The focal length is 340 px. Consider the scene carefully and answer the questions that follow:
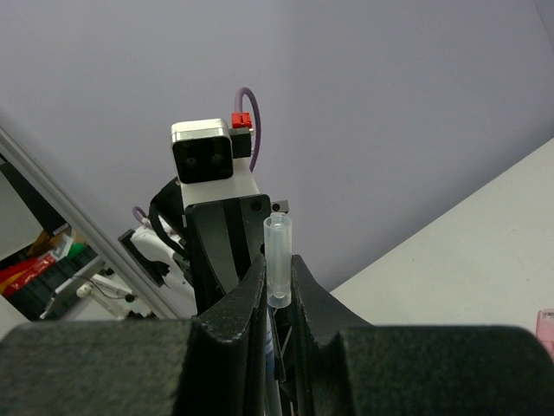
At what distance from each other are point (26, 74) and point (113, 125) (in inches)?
7.15

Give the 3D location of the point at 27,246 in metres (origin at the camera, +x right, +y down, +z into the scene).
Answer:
(-2.235, 0.289, 2.929)

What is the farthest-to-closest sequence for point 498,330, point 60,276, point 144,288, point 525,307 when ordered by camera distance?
point 60,276 → point 144,288 → point 525,307 → point 498,330

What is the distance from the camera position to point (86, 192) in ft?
2.380

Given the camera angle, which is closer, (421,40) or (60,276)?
(421,40)

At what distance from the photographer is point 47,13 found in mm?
631

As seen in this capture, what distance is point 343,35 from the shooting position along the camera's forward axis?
686mm

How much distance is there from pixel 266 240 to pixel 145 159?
0.664 m

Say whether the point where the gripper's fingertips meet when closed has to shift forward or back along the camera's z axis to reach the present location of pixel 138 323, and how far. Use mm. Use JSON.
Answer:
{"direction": "back", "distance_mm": 115}

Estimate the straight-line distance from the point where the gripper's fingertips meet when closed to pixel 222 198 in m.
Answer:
0.119

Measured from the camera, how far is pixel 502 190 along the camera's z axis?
0.691 metres

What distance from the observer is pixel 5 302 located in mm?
2555

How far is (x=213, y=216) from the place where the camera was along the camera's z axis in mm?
233

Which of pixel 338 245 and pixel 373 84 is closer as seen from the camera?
pixel 373 84

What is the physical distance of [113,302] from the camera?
4.630 ft

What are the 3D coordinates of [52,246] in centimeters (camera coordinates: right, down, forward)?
(-206.1, 29.6, 299.6)

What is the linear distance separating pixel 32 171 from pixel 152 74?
314mm

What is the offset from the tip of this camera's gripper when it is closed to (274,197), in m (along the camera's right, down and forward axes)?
(-0.019, -0.054, 0.613)

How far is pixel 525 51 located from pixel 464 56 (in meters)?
0.137

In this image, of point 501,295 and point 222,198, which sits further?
point 501,295

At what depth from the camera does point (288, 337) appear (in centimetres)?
21.6

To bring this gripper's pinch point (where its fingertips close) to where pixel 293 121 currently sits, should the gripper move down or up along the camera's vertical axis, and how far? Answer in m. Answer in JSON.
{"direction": "up", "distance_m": 0.212}

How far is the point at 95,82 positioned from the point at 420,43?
0.665 metres

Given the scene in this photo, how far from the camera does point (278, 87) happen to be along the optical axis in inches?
27.60

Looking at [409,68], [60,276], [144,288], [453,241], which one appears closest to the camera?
[453,241]

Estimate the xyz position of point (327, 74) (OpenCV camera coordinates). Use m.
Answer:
(0.090, -0.286, 0.703)

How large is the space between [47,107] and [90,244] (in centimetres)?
29.4
